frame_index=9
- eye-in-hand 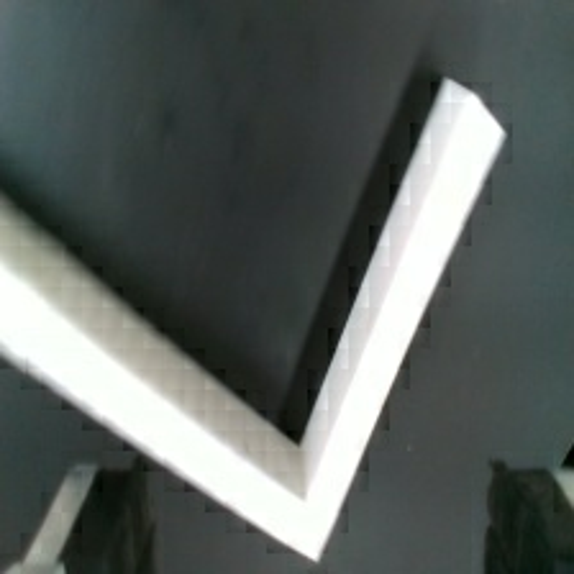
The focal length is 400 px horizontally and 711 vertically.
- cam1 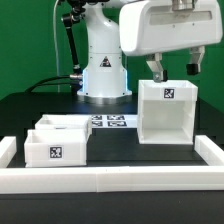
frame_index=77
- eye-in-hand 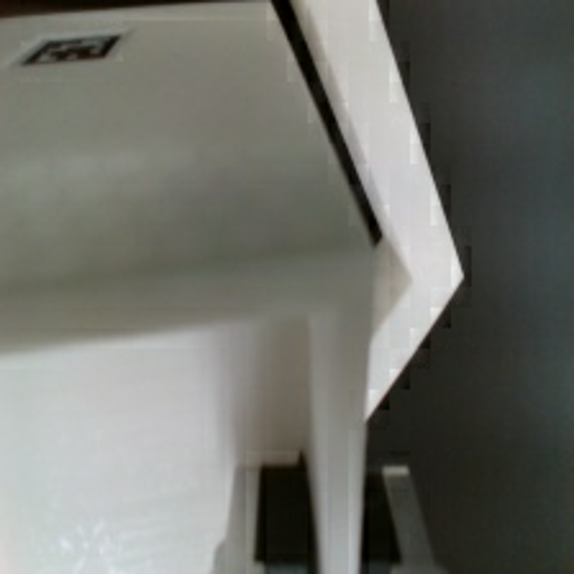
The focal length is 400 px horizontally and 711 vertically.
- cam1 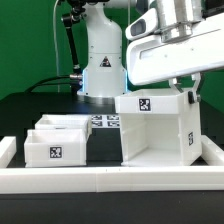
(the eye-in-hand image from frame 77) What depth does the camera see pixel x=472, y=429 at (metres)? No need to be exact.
Depth: 0.26 metres.
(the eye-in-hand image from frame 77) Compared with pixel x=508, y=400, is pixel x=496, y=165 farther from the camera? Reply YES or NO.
NO.
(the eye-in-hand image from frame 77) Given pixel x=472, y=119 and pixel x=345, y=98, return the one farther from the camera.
Pixel x=472, y=119, I'd say.
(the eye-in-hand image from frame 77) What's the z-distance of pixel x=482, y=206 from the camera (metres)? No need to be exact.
I'd say 0.22 metres.
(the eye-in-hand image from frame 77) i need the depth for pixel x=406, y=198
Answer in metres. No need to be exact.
0.17 metres or so.
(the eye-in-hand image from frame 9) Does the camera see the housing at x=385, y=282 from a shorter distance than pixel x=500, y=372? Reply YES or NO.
YES.
